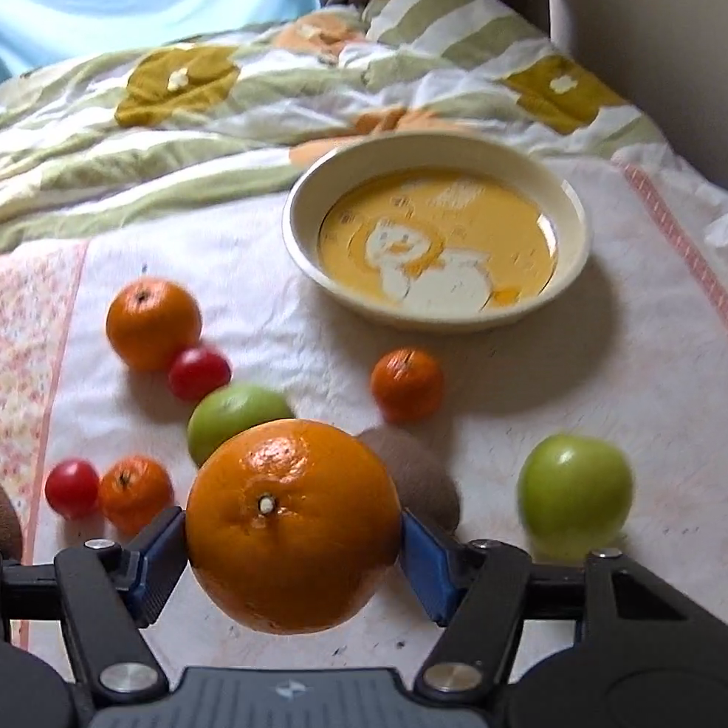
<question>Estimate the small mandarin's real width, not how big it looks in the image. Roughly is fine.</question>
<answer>Best guess: 37 millimetres.</answer>
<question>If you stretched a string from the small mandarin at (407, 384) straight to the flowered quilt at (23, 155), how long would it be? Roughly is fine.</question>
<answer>Just about 945 millimetres.</answer>
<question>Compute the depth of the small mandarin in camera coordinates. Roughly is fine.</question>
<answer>Estimated at 261 millimetres.</answer>
